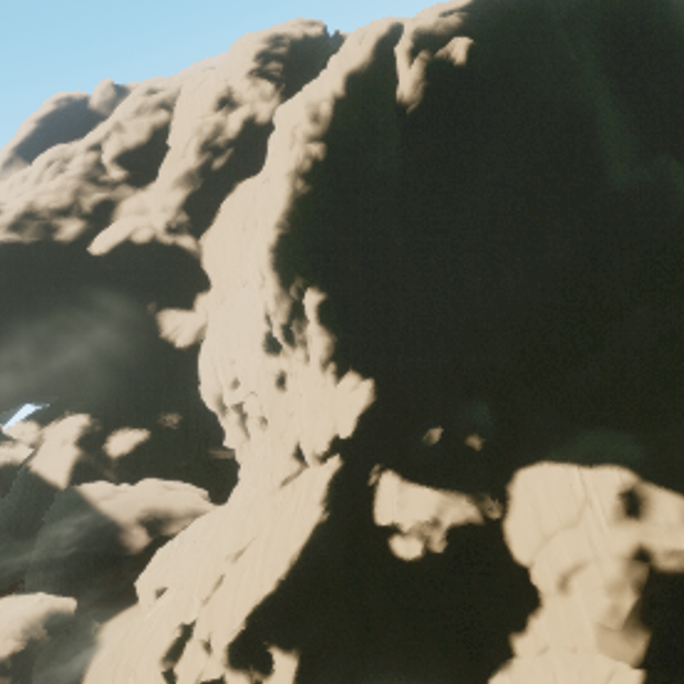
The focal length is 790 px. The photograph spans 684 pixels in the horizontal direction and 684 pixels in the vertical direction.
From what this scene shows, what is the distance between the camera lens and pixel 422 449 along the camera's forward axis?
1673 inches

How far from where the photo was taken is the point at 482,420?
141ft

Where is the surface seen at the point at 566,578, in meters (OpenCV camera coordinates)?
(9.49, 10.07, 37.73)

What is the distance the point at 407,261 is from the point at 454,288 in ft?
12.7

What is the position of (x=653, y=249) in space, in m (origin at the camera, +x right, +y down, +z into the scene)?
(17.71, -5.73, 48.51)

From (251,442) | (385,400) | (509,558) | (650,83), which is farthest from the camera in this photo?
(251,442)

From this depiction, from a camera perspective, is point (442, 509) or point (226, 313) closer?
point (442, 509)

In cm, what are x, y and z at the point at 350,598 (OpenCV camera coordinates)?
(12, 1248, 4149)

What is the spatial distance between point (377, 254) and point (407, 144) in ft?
21.1

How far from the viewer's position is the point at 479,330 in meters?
48.4

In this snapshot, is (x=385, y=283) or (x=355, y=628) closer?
(x=355, y=628)

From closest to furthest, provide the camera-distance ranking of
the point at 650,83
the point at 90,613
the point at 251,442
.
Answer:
the point at 650,83 → the point at 251,442 → the point at 90,613

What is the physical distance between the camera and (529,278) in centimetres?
4821

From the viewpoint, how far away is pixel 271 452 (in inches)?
1985

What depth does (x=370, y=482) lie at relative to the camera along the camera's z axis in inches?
1695

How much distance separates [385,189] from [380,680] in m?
24.7

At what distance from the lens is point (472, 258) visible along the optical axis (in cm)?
4630

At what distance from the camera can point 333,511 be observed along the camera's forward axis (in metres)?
42.3

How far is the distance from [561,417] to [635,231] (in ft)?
40.5

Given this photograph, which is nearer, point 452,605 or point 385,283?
point 452,605

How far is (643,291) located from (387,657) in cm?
2456

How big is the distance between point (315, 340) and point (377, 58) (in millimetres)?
16166

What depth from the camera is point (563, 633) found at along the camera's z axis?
37.4m
